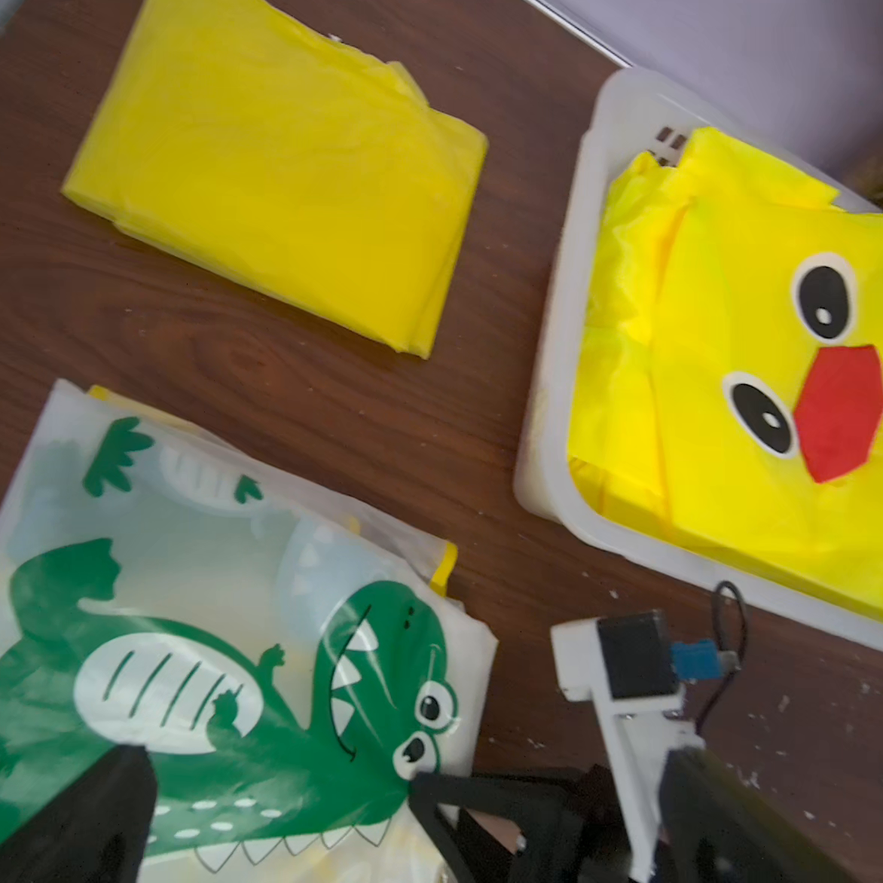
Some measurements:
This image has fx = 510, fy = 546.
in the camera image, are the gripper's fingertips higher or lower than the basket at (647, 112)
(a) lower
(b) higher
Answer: (a)
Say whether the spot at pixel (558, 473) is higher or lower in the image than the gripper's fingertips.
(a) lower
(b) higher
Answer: (b)
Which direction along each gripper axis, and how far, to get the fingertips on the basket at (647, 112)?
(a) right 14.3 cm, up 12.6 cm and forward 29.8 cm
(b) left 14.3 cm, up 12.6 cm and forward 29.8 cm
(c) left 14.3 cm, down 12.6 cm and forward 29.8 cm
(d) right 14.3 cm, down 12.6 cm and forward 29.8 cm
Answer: (a)
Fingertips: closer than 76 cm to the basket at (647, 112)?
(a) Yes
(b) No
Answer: (a)
